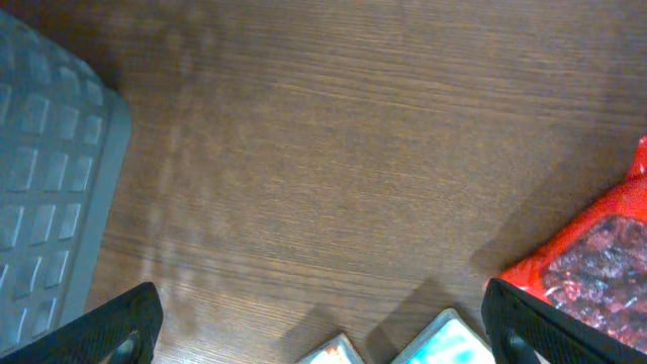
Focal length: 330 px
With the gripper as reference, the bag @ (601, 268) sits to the right.
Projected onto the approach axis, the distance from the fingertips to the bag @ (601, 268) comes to 0.090 meters.
